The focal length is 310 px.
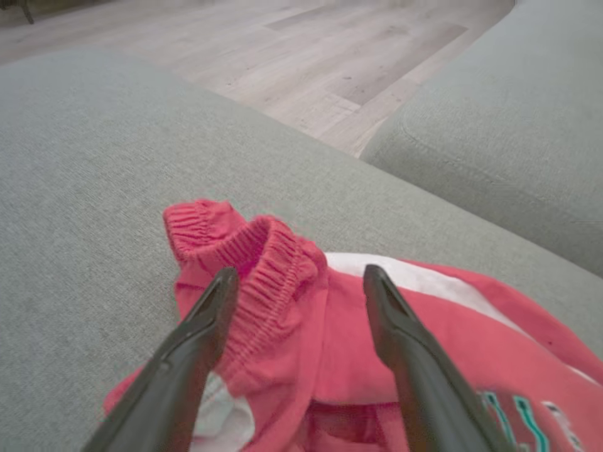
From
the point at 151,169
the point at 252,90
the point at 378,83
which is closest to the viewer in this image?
the point at 151,169

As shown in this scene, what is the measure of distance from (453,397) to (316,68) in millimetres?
1370

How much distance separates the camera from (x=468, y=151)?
366 millimetres

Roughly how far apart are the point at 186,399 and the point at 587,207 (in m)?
0.42

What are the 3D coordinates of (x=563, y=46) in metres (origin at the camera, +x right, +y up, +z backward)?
(0.468, 0.322, -0.562)

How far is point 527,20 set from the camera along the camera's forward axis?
2.264 feet

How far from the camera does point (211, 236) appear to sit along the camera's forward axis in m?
0.15

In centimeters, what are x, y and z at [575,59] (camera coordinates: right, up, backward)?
(45.3, 27.5, -51.7)

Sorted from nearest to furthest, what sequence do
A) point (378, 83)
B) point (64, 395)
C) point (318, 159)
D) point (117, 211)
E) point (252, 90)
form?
1. point (64, 395)
2. point (117, 211)
3. point (318, 159)
4. point (252, 90)
5. point (378, 83)

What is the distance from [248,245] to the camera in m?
0.13

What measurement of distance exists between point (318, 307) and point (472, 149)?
32.6cm

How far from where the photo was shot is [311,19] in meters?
1.61

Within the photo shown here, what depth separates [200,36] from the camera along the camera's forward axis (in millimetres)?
1377

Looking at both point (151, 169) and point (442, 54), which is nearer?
point (151, 169)

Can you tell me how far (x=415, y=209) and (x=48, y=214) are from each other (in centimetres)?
26.1

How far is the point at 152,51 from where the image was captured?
125.4cm

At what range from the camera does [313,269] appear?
5.18 inches

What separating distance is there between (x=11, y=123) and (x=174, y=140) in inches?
5.94

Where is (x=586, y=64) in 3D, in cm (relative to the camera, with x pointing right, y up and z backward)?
(46.0, 26.1, -50.4)

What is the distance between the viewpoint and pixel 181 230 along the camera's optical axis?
0.14m

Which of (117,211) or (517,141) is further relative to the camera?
(517,141)

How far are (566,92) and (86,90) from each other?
0.60m
